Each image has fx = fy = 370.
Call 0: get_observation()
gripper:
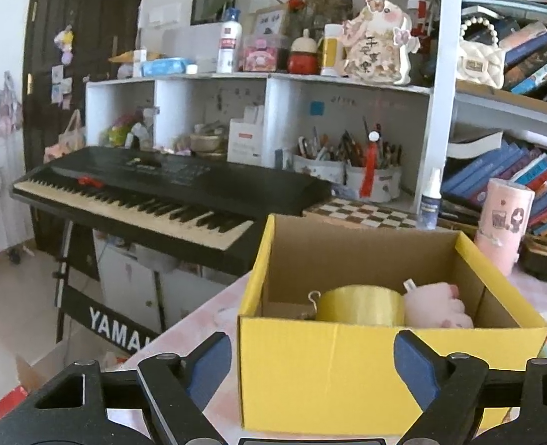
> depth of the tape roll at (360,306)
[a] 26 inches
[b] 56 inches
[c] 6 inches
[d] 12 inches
[d]
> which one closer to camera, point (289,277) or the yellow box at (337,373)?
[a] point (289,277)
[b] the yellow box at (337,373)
[b]
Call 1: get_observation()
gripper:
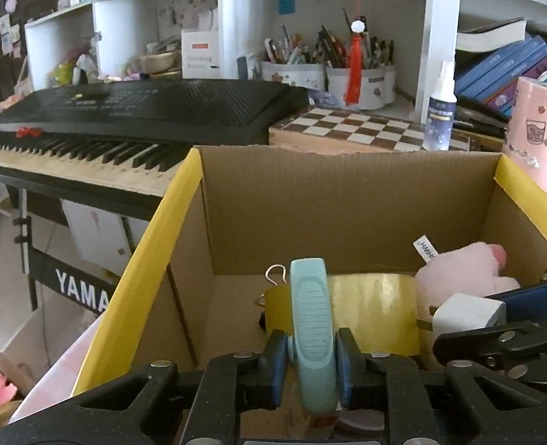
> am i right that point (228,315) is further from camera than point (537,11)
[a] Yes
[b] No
[b]
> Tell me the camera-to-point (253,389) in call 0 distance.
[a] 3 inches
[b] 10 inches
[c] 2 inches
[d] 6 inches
[b]
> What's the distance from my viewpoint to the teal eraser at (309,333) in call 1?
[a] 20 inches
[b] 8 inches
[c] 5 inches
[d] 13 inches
[c]
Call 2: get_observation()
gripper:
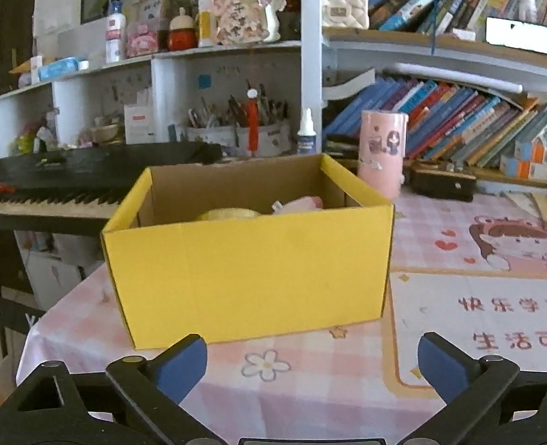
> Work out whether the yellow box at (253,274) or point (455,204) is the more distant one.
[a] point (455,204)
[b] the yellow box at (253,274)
[a]
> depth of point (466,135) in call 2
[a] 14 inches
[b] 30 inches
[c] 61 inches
[b]
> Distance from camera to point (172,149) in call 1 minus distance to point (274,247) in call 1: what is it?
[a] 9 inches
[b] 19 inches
[a]
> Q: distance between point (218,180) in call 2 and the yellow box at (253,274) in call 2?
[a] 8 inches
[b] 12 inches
[a]
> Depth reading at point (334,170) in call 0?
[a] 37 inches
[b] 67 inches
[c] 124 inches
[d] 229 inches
[a]
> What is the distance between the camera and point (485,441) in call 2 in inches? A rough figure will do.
2 inches.
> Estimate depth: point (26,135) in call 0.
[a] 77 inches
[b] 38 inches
[a]
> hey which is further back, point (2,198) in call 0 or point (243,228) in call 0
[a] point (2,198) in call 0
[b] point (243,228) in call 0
[a]
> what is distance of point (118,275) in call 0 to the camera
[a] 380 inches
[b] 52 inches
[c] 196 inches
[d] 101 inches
[b]
